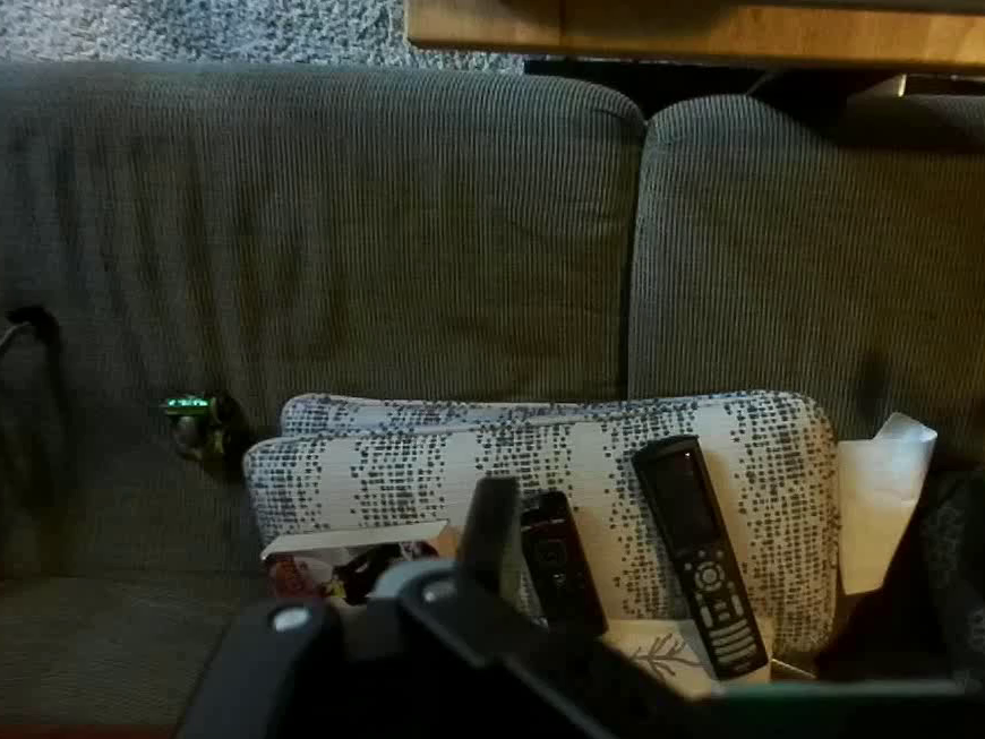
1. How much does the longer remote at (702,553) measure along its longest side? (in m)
0.222 m
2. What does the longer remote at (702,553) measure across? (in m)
0.059 m
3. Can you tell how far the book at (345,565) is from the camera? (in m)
0.768 m
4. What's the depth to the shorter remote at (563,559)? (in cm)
74.8 cm
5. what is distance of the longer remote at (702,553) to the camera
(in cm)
74.1 cm
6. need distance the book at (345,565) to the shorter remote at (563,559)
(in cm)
20.3 cm
